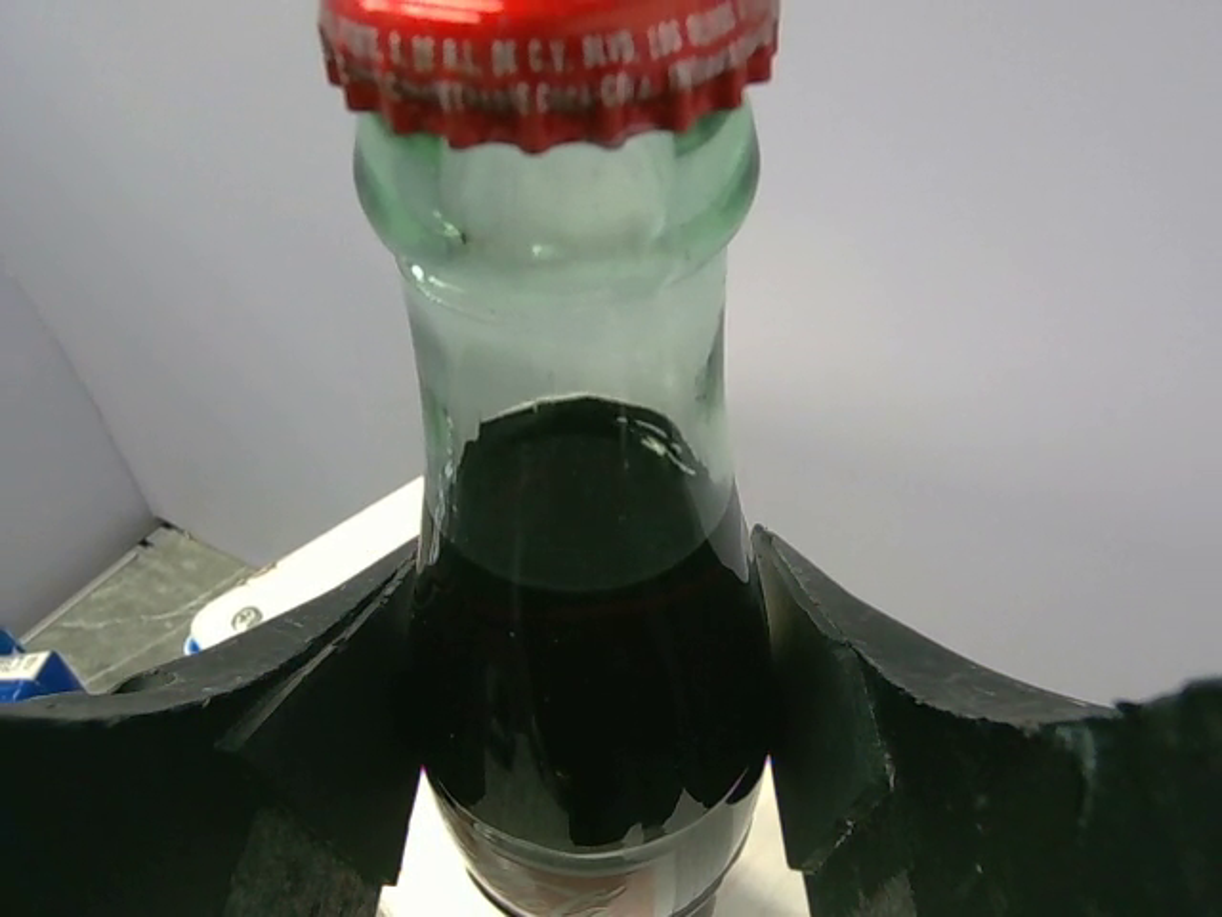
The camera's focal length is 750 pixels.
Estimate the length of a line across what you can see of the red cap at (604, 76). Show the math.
True size ≈ 4.1 cm
Endpoints: (329, 76), (768, 76)
Size in the image = 768 - 329 = 439 px
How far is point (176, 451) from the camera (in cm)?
73.8
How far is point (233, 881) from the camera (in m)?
0.072
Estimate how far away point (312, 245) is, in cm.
46.6
